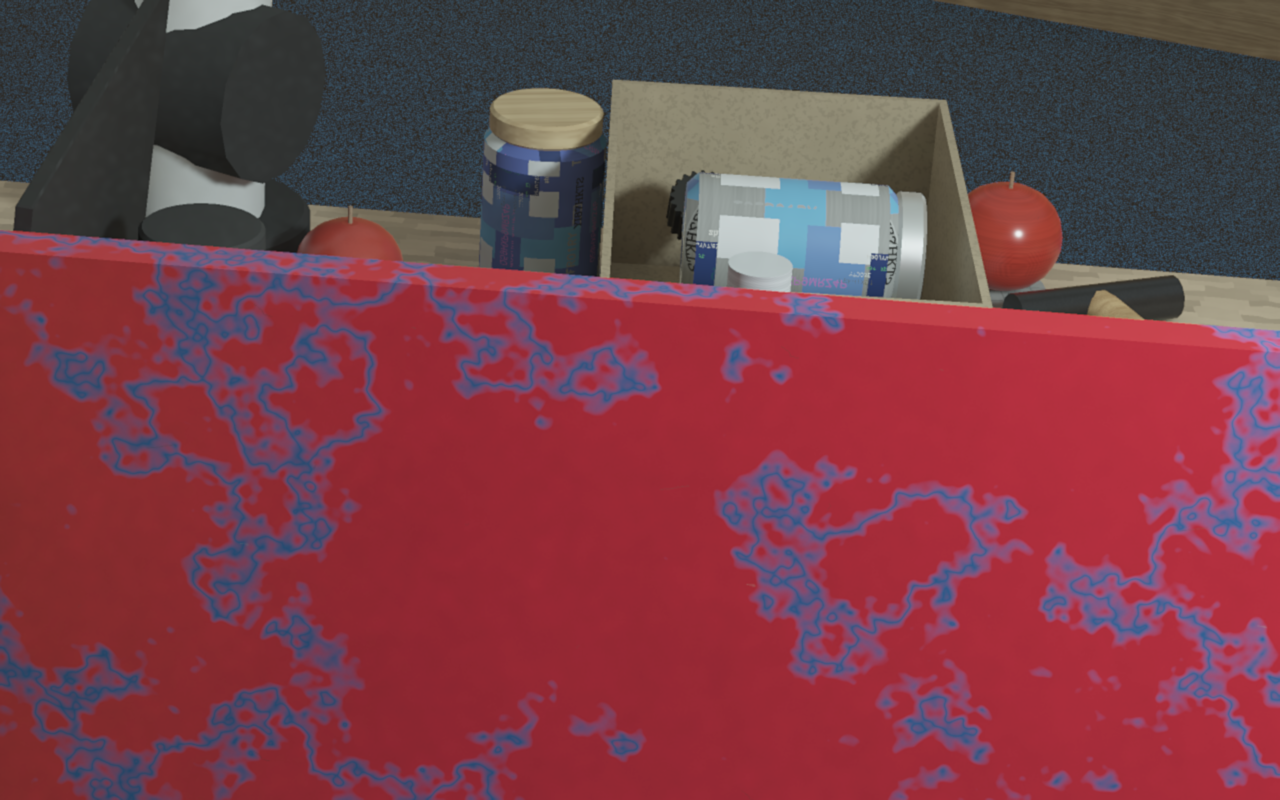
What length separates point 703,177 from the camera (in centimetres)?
158.9

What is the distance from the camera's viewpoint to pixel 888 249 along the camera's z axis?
5.154 feet

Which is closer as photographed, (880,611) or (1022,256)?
(880,611)

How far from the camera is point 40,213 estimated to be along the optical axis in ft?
4.465

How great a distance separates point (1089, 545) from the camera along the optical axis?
1158 mm

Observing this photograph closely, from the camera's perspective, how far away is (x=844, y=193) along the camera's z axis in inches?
62.36

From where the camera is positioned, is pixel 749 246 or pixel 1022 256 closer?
pixel 749 246

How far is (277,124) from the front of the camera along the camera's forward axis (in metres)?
1.747

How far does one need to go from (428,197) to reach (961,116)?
80.5 cm

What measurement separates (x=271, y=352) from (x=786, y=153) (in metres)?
0.712

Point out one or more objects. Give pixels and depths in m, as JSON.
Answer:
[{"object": "jar", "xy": [807, 232], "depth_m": 1.570}]

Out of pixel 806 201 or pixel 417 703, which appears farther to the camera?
pixel 806 201

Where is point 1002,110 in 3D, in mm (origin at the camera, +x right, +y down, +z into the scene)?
(499, -398, 4119)

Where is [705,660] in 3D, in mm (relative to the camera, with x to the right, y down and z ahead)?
(26, 104, 1191)

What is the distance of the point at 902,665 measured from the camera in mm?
1187

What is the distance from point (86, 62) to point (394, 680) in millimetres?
652

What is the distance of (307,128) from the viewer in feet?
5.825

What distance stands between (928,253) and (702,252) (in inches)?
10.51
